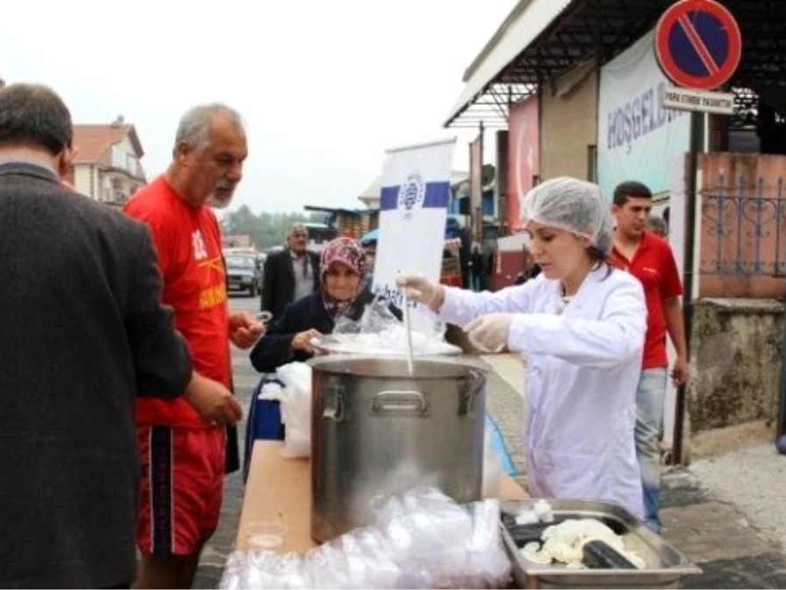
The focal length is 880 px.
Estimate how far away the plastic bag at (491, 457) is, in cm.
235.4
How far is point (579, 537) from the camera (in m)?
1.738
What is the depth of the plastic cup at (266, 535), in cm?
204.9
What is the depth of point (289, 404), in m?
2.791
